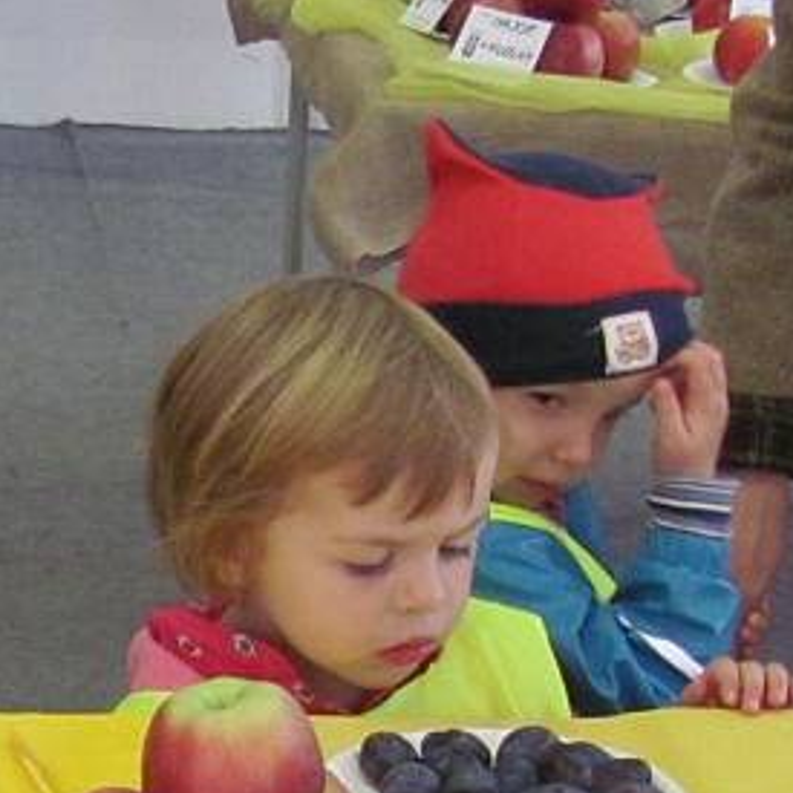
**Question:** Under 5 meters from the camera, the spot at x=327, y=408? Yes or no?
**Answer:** yes

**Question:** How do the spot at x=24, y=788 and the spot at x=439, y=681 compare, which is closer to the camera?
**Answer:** spot at x=24, y=788

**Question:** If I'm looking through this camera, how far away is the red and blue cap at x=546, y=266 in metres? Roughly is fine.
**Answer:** 2.5

